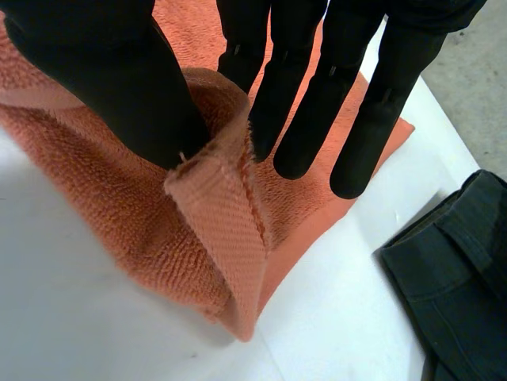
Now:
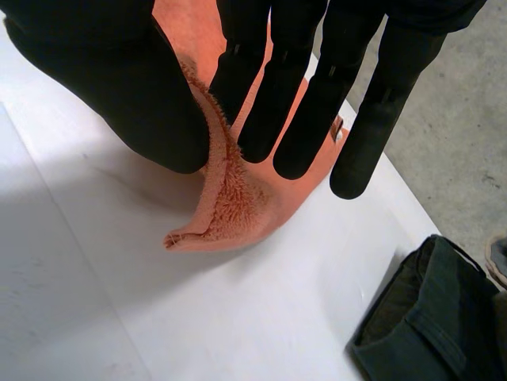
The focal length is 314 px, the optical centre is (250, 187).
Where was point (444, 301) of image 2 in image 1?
[477, 216]
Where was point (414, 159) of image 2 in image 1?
[473, 112]
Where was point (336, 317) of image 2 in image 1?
[368, 227]
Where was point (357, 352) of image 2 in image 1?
[384, 252]
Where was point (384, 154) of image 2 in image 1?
[439, 105]
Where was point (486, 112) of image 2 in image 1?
out of view
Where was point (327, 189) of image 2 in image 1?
hidden
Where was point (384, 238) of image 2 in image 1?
[427, 177]
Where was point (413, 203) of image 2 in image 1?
[465, 156]
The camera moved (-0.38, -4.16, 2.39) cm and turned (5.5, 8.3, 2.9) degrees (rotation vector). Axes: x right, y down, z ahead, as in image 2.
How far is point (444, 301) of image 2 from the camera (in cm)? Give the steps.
Match in image 1: (477, 216)
Lens distortion: small
Without the rotation = (477, 216) rotated by (-5.5, -8.3, -2.9) degrees = (418, 233)
Parallax in y = 233 − 301 = -68 px
Pixels from centre = 233 − 187 = 46 px
Depth = (focal length × move down − pixels from centre × move ahead) / parallax = (314 × (-4.16) − 46 × 2.39) / (-68) = (-1306.24 − 109.94) / (-68) = -1416.18 / (-68) = 20.8 cm
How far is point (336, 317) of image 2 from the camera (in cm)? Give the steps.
Match in image 1: (368, 227)
Lens distortion: small
Without the rotation = (368, 227) rotated by (-5.5, -8.3, -2.9) degrees = (322, 251)
Parallax in y = 251 − 317 = -66 px
Pixels from centre = 251 − 187 = 64 px
Depth = (focal length × move down − pixels from centre × move ahead) / parallax = (314 × (-4.16) − 64 × 2.39) / (-66) = (-1306.24 − 152.96) / (-66) = -1459.2 / (-66) = 22.1 cm
